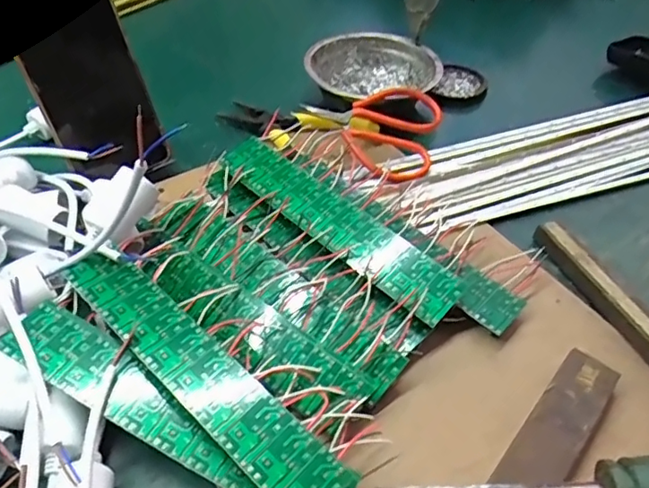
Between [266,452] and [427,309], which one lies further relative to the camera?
[427,309]

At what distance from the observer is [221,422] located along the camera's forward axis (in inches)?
11.32

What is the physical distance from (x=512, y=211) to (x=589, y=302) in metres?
0.093

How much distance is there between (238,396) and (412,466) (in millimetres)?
104

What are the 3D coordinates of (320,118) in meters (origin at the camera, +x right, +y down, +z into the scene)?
(-0.003, -0.106, 0.470)

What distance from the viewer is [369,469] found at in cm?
30.7

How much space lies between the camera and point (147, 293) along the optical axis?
0.333 m

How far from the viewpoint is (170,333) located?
12.50 inches

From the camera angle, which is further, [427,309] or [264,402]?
[427,309]

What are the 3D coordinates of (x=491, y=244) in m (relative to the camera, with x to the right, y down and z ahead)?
(0.128, 0.000, 0.426)

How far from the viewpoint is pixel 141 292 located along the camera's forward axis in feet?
1.092

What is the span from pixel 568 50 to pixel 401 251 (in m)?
0.491

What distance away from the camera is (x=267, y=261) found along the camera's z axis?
14.90 inches

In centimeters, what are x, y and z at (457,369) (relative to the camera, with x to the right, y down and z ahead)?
(8.3, 7.8, 34.7)

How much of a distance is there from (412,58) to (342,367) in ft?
1.157

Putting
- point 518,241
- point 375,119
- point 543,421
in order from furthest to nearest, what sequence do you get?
point 375,119 → point 518,241 → point 543,421

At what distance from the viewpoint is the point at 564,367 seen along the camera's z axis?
33.2 centimetres

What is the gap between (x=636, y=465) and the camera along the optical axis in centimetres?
19.8

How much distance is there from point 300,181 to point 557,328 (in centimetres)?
20.4

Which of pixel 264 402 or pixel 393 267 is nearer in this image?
pixel 264 402

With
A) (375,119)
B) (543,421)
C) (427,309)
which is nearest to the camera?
(543,421)

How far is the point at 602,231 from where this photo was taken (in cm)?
42.3

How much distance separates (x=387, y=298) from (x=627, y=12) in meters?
0.523
